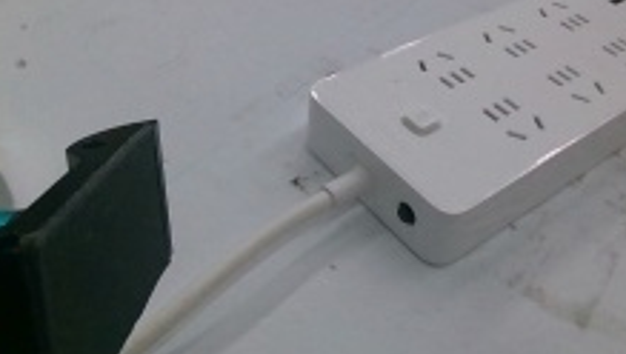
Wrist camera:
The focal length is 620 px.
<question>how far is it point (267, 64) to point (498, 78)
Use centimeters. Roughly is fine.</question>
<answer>12 centimeters</answer>
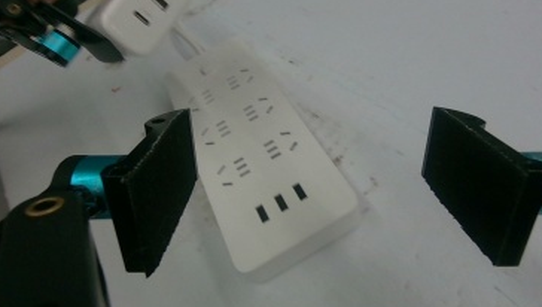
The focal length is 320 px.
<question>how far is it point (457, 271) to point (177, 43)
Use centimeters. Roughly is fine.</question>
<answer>36 centimeters</answer>
